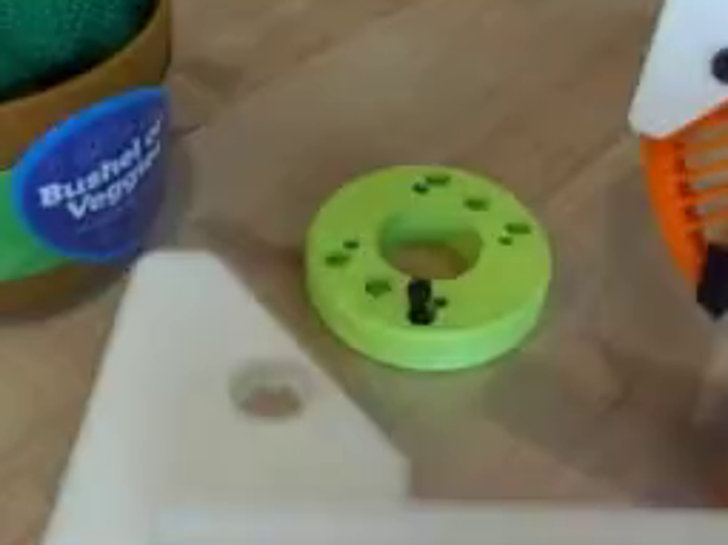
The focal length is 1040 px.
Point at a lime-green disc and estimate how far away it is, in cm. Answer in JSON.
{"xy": [441, 315], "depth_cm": 35.8}
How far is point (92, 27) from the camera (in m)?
0.346
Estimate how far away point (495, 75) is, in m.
0.500
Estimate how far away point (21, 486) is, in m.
0.321
